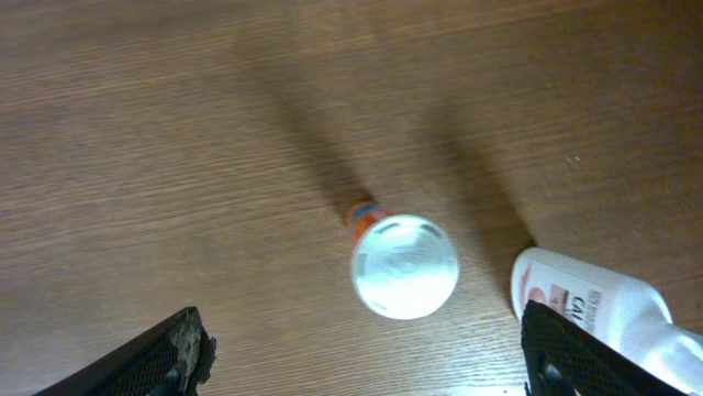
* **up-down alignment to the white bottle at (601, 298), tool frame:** 0.046 meters down
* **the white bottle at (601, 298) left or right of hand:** right
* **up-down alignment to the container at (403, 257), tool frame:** 0.006 meters up
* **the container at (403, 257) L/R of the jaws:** right
